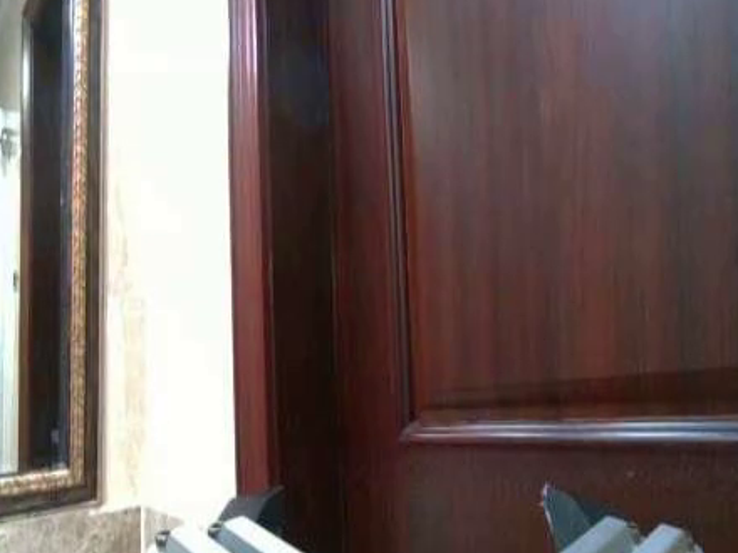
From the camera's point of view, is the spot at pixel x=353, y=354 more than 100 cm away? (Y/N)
N
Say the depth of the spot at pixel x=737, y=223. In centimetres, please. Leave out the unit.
40.8
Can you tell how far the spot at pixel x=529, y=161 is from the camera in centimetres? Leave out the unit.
55.4
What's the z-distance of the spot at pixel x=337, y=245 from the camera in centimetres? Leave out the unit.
78.6
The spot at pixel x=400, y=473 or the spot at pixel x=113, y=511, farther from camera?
spot at pixel x=113, y=511
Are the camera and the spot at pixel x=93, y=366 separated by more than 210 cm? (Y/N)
N
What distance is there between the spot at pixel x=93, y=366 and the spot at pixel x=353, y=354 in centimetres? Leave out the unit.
52.4
